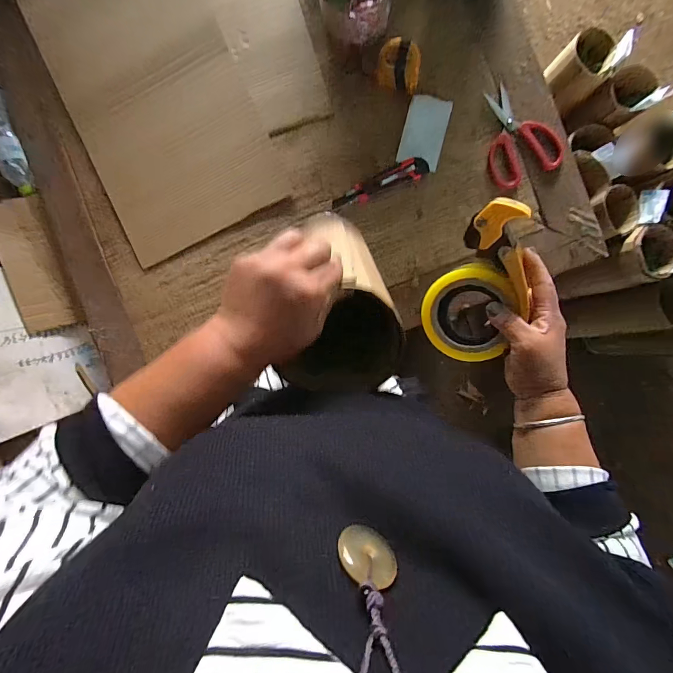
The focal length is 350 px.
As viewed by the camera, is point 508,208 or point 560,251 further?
point 560,251

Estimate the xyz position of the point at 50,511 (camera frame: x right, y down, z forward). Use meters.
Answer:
(-0.181, 0.111, 0.224)

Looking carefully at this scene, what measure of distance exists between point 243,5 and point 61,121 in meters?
0.412

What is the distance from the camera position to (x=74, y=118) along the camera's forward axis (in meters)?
0.674

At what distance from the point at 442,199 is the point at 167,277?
55.7cm

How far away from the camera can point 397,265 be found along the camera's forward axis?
670 mm

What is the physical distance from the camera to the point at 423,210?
66.5 centimetres

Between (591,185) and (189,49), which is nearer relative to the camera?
(189,49)

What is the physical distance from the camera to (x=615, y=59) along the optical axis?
0.772 meters

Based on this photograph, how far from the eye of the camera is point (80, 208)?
0.700 meters

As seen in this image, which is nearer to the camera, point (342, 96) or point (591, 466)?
point (591, 466)

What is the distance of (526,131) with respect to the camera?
630 mm

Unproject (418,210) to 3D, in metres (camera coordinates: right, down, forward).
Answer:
(0.155, -0.236, 0.666)

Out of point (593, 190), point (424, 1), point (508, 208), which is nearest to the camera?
point (508, 208)

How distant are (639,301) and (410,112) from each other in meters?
0.831

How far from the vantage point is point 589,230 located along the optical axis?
636 millimetres

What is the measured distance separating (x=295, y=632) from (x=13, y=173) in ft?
3.090

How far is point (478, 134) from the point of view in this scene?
0.641 metres

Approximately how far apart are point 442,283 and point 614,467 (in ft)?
4.537

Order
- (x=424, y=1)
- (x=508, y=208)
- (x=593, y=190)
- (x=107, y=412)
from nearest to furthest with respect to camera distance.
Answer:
(x=107, y=412)
(x=508, y=208)
(x=424, y=1)
(x=593, y=190)

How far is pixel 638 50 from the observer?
114.4 centimetres

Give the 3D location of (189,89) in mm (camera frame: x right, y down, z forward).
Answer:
(-267, -450, 646)

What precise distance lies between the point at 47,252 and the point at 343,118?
64.7cm
